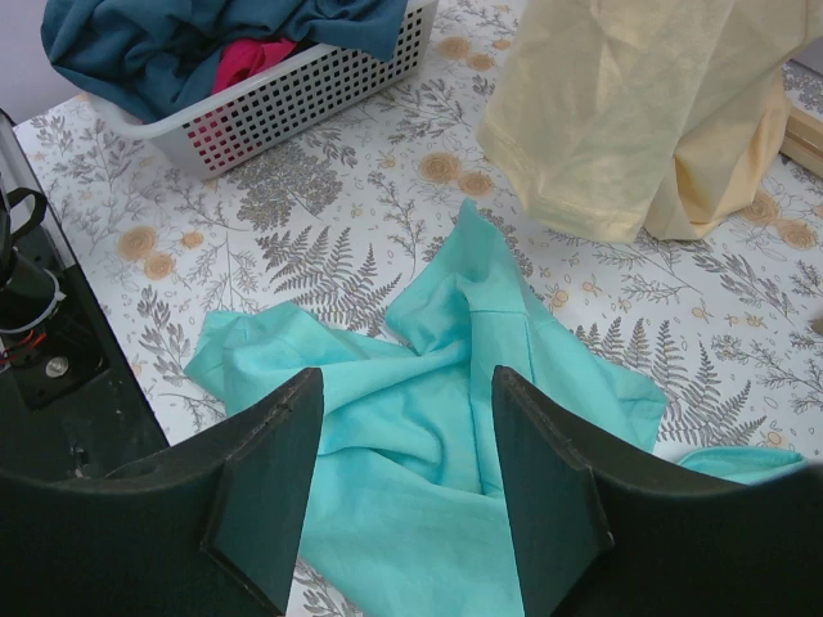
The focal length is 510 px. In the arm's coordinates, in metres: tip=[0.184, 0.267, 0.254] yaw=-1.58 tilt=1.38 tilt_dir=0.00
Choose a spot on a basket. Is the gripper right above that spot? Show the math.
Basket: at (247, 118)
Going straight down, the gripper lands at: (437, 490)
Offset right in the picture: about -0.164 m
Offset up in the picture: about 0.322 m
Picture right, in the arm's axes = (cos(yaw), sin(yaw)) = (cos(-1.58), sin(-1.58)) = (-0.009, -1.000)
Picture up, in the arm's axes = (-sin(yaw), cos(yaw)) = (1.000, -0.009)
Move = offset right * picture right + offset up * picture up = -0.164 * (-0.009, -1.000) + 0.322 * (1.000, -0.009) = (0.323, 0.161) m
New position = tip + move = (0.184, 0.267) + (0.323, 0.161) = (0.507, 0.428) m
Length of the move = sqrt(0.323^2 + 0.161^2) = 0.361 m
Lined up (within 0.02 m)? 0.361 >= 0.02, so no
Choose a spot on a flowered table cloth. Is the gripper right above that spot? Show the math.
Flowered table cloth: at (327, 224)
Going straight down, the gripper lands at: (437, 490)
Offset right in the picture: about -0.100 m
Offset up in the picture: about 0.251 m
Picture right, in the arm's axes = (cos(yaw), sin(yaw)) = (cos(-1.58), sin(-1.58)) = (-0.009, -1.000)
Picture up, in the arm's axes = (-sin(yaw), cos(yaw)) = (1.000, -0.009)
Move = offset right * picture right + offset up * picture up = -0.100 * (-0.009, -1.000) + 0.251 * (1.000, -0.009) = (0.252, 0.098) m
New position = tip + move = (0.184, 0.267) + (0.252, 0.098) = (0.436, 0.365) m
Length of the move = sqrt(0.252^2 + 0.098^2) = 0.270 m
Lined up (within 0.02 m)? 0.270 >= 0.02, so no
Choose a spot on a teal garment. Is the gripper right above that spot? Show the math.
Teal garment: at (406, 527)
Going straight down, the gripper lands at: (437, 490)
Offset right in the picture: about -0.020 m
Offset up in the picture: about -0.020 m
Picture right, in the arm's axes = (cos(yaw), sin(yaw)) = (cos(-1.58), sin(-1.58)) = (-0.009, -1.000)
Picture up, in the arm's axes = (-sin(yaw), cos(yaw)) = (1.000, -0.009)
Move = offset right * picture right + offset up * picture up = -0.020 * (-0.009, -1.000) + (-0.020) * (1.000, -0.009) = (-0.020, 0.020) m
New position = tip + move = (0.184, 0.267) + (-0.020, 0.020) = (0.164, 0.287) m
Length of the move = sqrt((-0.020)^2 + 0.020^2) = 0.028 m
Lined up (within 0.02 m)? 0.028 >= 0.02, so no
